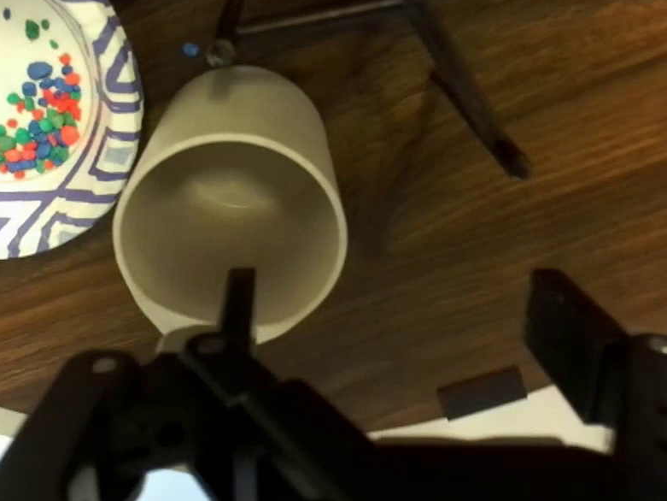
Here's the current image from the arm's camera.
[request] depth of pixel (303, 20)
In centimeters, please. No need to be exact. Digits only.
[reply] 18
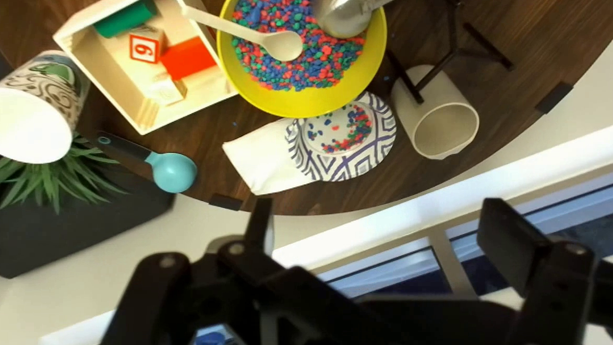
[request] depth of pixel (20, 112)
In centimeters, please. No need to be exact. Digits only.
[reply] 36
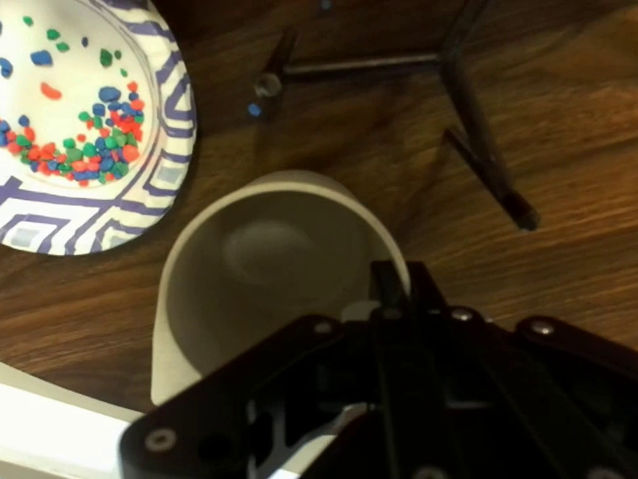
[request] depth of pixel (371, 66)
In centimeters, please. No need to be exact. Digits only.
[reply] 16
